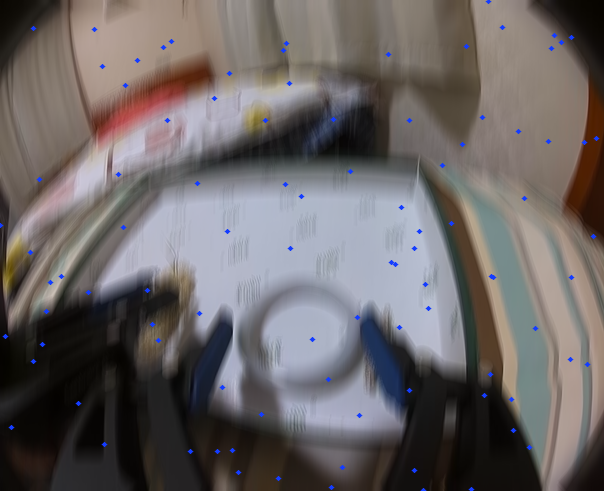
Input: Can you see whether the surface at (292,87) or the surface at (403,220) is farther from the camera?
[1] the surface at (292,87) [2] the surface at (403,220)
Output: 1
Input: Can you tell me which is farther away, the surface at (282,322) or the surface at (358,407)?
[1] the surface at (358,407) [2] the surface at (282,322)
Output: 2
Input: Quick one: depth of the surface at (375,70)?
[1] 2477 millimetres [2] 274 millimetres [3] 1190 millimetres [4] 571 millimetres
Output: 4
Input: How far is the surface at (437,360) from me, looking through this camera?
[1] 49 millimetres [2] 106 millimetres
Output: 2
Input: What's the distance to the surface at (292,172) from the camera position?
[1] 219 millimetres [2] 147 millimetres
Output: 1
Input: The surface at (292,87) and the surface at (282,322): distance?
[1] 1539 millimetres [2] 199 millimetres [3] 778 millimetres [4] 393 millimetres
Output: 3
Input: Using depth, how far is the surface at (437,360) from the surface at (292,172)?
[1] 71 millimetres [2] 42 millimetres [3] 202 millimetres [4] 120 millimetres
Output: 3
